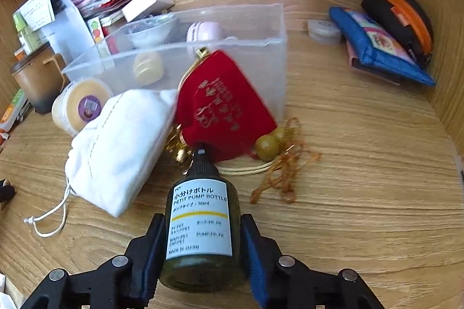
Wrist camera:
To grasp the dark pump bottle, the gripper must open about 3.4 cm.
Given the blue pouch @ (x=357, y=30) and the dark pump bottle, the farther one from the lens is the blue pouch.
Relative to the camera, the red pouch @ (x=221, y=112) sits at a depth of 14.8 cm.
